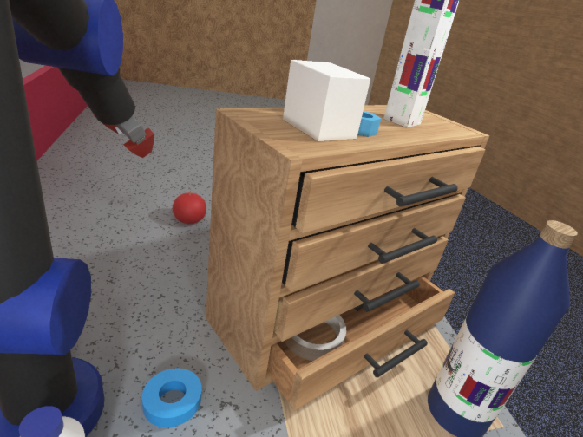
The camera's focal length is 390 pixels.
Prompt: What is the depth value of the spot at pixel [522, 257] in millimetres?
Response: 407

Prompt: What is the depth value of the bottle located at [503, 333] in millimetres?
Response: 418

Prompt: What is the depth value of the box located at [324, 100] in millimetres?
Response: 398

Prompt: What is the depth value of the spot at pixel [242, 75] in millimetres?
Response: 1844

Prompt: What is the depth value of the spot at pixel [57, 245] in millimetres?
Response: 741

Prompt: What is the depth value of the spot at pixel [474, 319] in millimetres?
Response: 453

Prompt: How far is the spot at pixel [450, 198] from where the picture was taken in millimetres?
Response: 586

Prompt: Between the spot at pixel [332, 323] and the spot at pixel [455, 307], what's closest to the camera?
Response: spot at pixel [332, 323]

